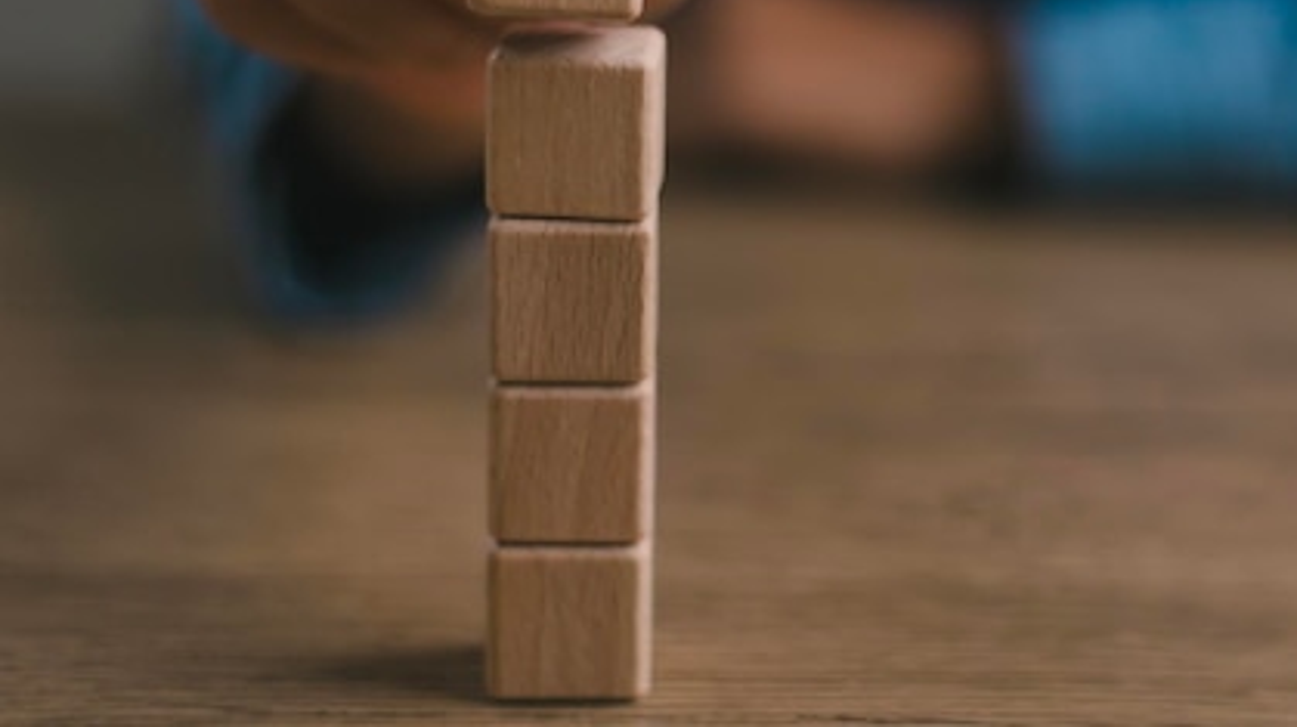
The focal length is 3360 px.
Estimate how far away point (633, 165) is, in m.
0.583
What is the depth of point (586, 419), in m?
0.594
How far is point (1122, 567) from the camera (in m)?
0.695
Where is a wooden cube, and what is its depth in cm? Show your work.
Pixel: (577, 125)
Opposite edges: (533, 215), (623, 29)
Span in pixels = sqrt((623 - 533)**2 + (215 - 29)**2) = 207 px
Actual span ~ 3.6 cm
Depth = focal length * actual span / span in pixels = 3360 * 3.6 / 207 = 58.4 cm
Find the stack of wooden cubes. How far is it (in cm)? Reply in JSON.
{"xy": [571, 267], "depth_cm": 58.7}
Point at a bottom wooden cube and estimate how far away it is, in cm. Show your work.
Pixel: (571, 623)
Opposite edges: (487, 638), (651, 604)
Span in pixels = sqrt((651 - 487)**2 + (638 - 604)**2) = 167 px
Actual span ~ 3.0 cm
Depth = focal length * actual span / span in pixels = 3360 * 3.0 / 167 = 60.4 cm
